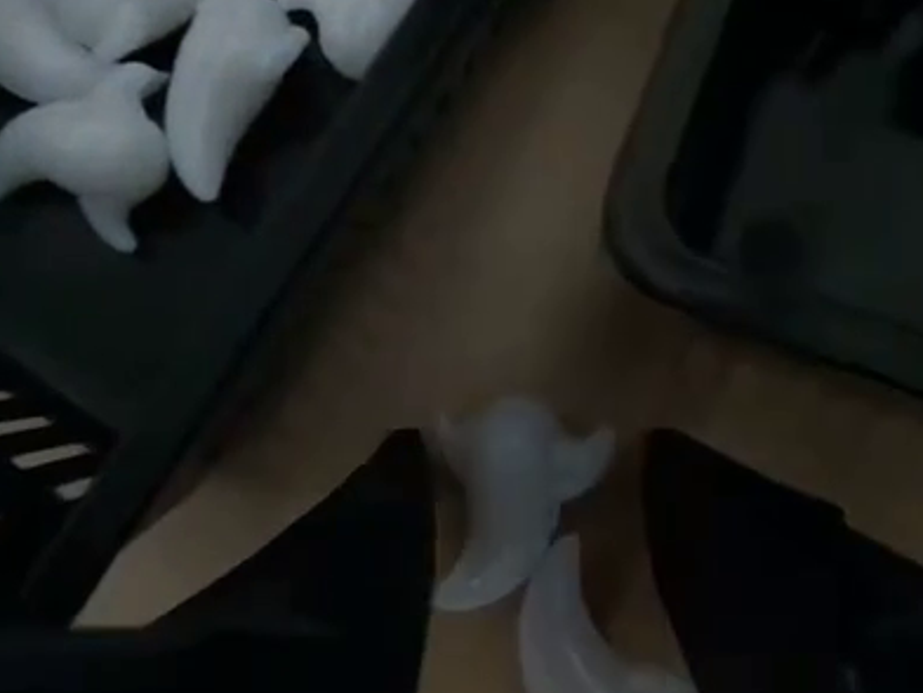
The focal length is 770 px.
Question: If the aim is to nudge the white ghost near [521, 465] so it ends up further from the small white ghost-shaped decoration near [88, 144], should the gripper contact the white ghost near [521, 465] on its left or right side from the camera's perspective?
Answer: left

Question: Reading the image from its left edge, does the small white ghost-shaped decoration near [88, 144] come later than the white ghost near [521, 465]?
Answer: no

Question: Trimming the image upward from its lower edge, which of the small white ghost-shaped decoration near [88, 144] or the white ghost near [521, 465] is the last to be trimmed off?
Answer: the small white ghost-shaped decoration

